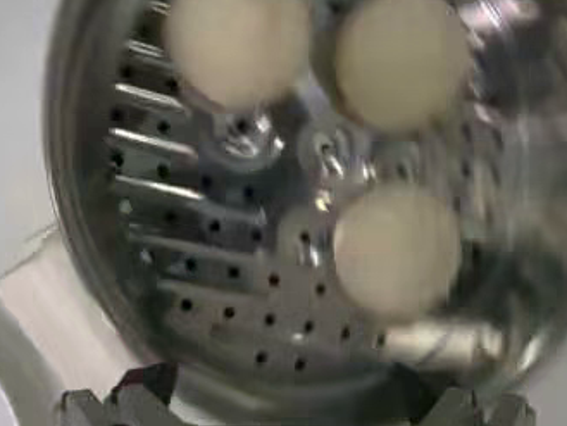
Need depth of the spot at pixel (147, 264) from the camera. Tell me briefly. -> The camera is separated from the spot at pixel (147, 264) by 30.4 centimeters.
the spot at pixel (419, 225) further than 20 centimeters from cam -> Yes
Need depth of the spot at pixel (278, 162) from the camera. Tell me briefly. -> From the lens, the spot at pixel (278, 162) is about 32.3 centimeters away.
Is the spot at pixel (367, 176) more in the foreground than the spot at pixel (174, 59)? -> No
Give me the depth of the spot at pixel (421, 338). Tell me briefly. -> The camera is separated from the spot at pixel (421, 338) by 34.9 centimeters.
